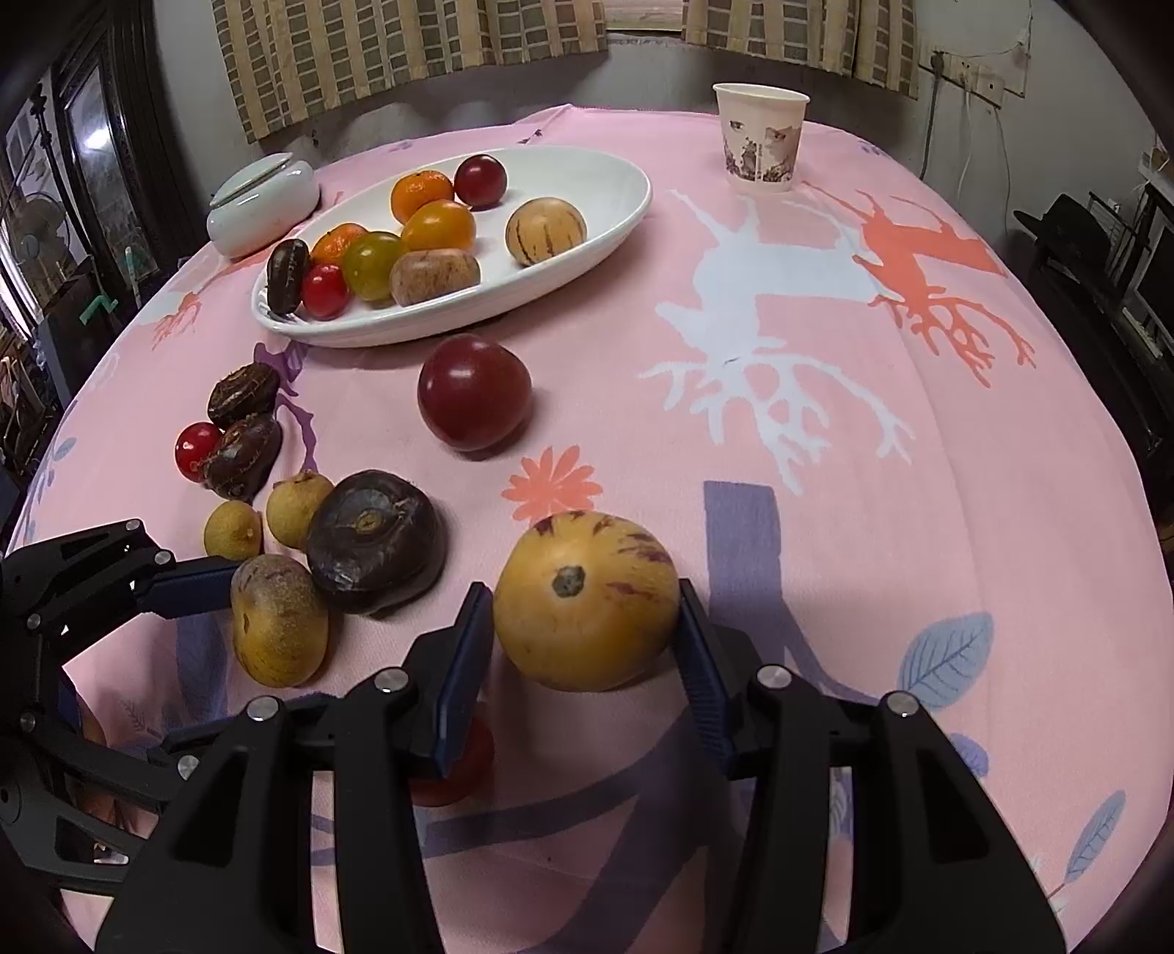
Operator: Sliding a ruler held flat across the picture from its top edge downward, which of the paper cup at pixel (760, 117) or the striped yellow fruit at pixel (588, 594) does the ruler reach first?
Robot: The paper cup
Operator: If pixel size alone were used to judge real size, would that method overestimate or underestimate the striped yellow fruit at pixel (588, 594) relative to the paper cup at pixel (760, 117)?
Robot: Overestimate
